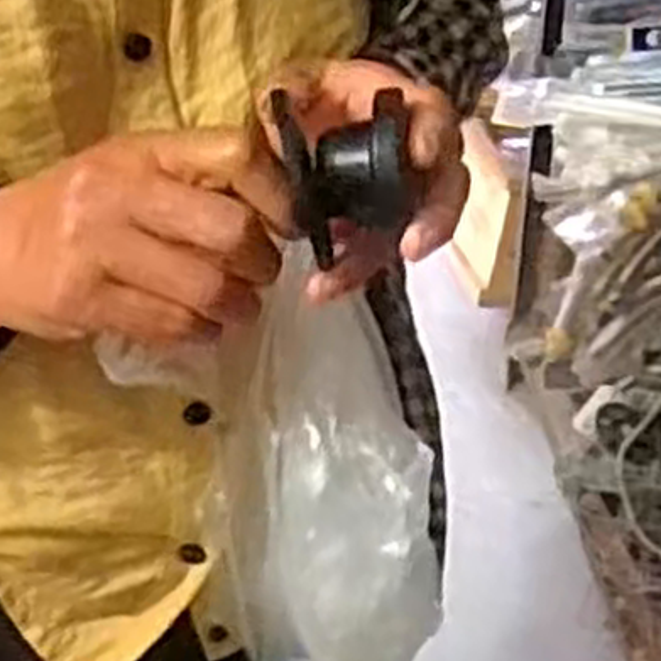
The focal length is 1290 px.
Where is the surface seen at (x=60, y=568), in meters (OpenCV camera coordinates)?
(-0.134, 0.118, 0.632)

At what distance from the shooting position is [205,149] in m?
0.46

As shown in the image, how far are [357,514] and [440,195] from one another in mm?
161

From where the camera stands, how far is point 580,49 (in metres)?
1.92

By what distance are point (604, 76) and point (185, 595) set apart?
132.0 cm

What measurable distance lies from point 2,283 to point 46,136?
9.8 centimetres

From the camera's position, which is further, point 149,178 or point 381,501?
point 381,501

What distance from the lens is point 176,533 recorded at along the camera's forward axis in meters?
0.64

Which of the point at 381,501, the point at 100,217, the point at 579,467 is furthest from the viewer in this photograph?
the point at 579,467

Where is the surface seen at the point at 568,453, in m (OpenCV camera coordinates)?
(0.355, 0.184, 1.955)

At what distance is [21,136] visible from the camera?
0.55 meters

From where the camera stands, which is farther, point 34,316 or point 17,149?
point 17,149

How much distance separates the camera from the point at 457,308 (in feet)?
7.82

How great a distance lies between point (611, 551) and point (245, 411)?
1.35 m

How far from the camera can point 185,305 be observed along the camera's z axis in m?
0.46

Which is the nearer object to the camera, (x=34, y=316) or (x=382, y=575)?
(x=34, y=316)

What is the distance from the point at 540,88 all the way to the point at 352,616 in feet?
4.08

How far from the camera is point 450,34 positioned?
0.72 metres

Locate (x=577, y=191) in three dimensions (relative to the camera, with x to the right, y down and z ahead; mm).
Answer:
(308, -174, 1636)

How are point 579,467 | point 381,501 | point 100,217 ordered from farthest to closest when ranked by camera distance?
1. point 579,467
2. point 381,501
3. point 100,217

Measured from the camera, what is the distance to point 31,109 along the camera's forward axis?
54.4 centimetres

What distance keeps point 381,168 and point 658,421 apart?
151.2 centimetres

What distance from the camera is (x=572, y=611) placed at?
5.987 ft
